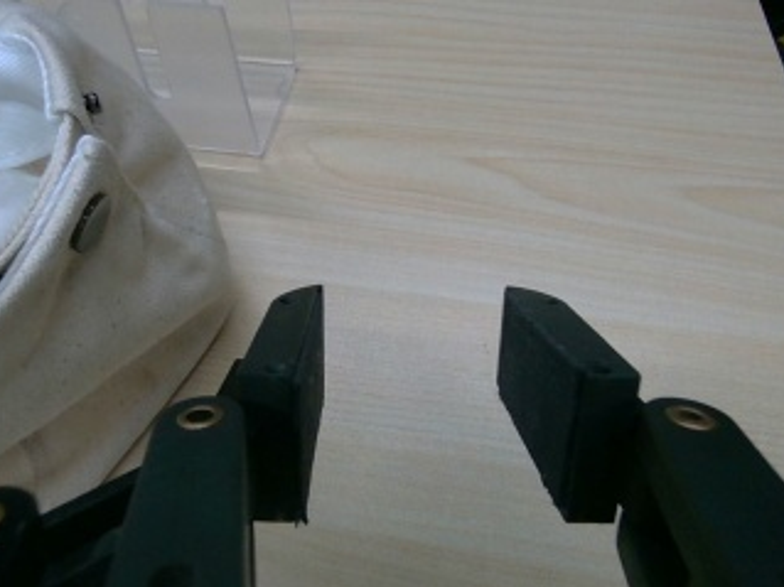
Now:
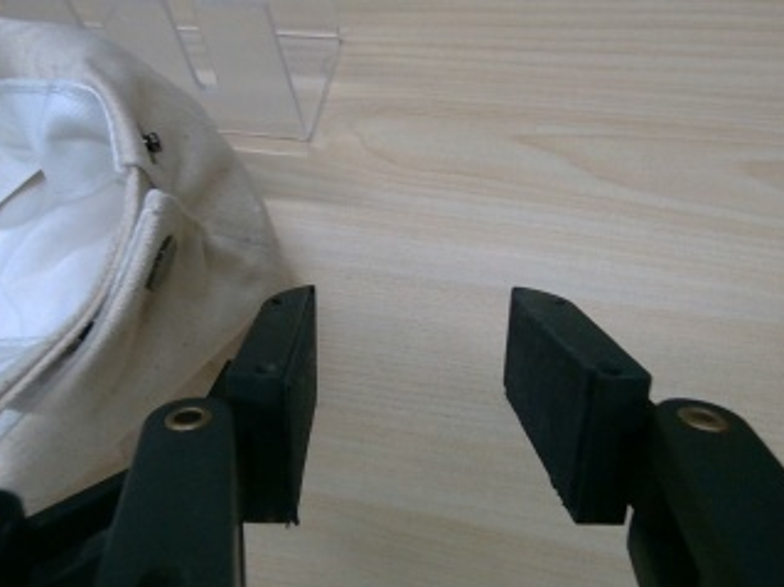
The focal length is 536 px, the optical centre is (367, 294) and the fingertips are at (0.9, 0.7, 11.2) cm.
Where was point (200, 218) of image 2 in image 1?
[140, 195]
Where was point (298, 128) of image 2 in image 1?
[252, 144]
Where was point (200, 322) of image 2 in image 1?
[133, 305]
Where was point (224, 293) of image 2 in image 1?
[163, 279]
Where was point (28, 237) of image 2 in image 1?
out of view
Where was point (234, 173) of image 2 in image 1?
[181, 162]
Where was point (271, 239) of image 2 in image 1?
[218, 235]
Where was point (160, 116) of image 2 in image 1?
[103, 87]
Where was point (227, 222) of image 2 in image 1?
[170, 208]
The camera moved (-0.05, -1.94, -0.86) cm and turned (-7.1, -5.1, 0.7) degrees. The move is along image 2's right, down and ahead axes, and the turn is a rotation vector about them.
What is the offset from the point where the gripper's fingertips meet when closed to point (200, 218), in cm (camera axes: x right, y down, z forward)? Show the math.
Match in image 1: (140, 195)
Lens distortion: small
Corrected for the turn = (140, 195) rotated by (7.1, 5.1, -0.7) degrees = (187, 131)
Disparity in y = 131 − 218 = -87 px
Pixels from centre = 131 − 294 = -163 px
Depth = (focal length × move down − pixels from centre × move ahead) ÷ disparity = (536 × (-1.94) − (-163) × (-0.86)) ÷ (-87) = (-1039.84 − 140.18) ÷ (-87) = -1180.02 ÷ (-87) = 13.6 cm
Right of the camera = (x − centre x) × depth ÷ focal length = (200 − 367) × 13.6 ÷ 536 = -4.2 cm
Down from the camera = (y − centre y) × depth ÷ focal length = (218 − 294) × 13.6 ÷ 536 = -1.9 cm
From the fingertips = (right, down, depth) − fingertips = (-4.2, -1.9, 13.6) − (0.9, 0.7, 11.2) = (-5.1, -2.6, 2.4) cm
Is that point where the fingertips would close? no
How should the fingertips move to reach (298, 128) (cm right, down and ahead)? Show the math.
Match in image 1: (252, 144)
Lens distortion: small
Corrected for the turn = (252, 144) rotated by (7.1, 5.1, -0.7) degrees = (295, 74)
Disparity in y = 74 − 128 = -54 px
Pixels from centre = 74 − 294 = -220 px
Depth = (focal length × move down − pixels from centre × move ahead) ÷ disparity = (536 × (-1.94) − (-220) × (-0.86)) ÷ (-54) = (-1039.84 − 189.2) ÷ (-54) = -1229.04 ÷ (-54) = 22.8 cm
Right of the camera = (x − centre x) × depth ÷ focal length = (298 − 367) × 22.8 ÷ 536 = -2.9 cm
Down from the camera = (y − centre y) × depth ÷ focal length = (128 − 294) × 22.8 ÷ 536 = -7.1 cm
From the fingertips = (right, down, depth) − fingertips = (-2.9, -7.1, 22.8) − (0.9, 0.7, 11.2) = (-3.8, -7.8, 11.6) cm
Is that point where the fingertips would close? no
